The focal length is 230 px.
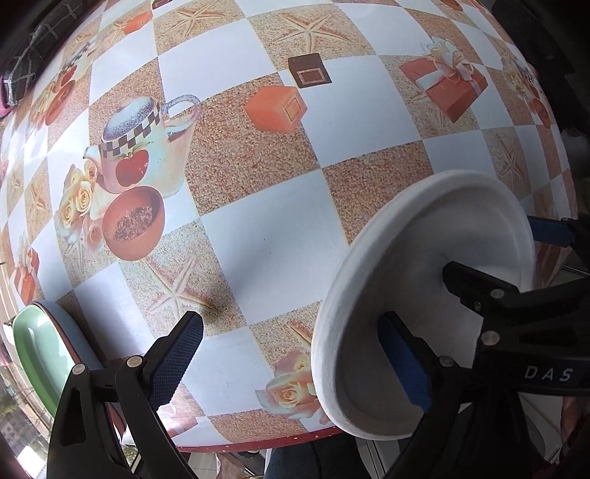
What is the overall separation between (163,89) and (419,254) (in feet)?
0.586

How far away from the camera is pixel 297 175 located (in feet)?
0.361

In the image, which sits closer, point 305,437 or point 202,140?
point 202,140

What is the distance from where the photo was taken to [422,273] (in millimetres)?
110

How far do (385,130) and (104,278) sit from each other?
199mm

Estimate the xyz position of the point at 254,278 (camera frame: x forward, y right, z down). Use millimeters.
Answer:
(118, -19, 15)

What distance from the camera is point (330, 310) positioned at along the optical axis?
2.75 inches

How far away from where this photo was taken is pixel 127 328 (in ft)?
0.396

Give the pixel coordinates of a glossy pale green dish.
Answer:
(33, 350)

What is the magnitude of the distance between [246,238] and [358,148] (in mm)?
76

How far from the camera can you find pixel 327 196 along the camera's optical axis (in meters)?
0.112

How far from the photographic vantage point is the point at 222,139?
0.105 metres

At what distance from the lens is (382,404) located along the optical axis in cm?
9.1

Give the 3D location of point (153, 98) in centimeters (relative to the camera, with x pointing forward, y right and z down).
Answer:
(9.8, -8.5, -9.5)

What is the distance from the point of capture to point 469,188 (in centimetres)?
6.8

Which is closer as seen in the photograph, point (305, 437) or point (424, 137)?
point (424, 137)

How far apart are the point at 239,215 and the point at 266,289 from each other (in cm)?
4.1

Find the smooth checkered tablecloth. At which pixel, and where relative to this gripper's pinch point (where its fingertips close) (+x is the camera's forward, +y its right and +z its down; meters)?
(258, 251), offset (-0.015, -0.016, -0.034)

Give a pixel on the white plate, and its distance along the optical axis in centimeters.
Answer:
(424, 295), 11.3 centimeters

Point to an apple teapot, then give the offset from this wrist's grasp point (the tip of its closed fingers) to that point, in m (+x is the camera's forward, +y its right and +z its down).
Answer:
(136,147), offset (-0.027, -0.092, -0.097)

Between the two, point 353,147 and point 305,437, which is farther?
point 305,437
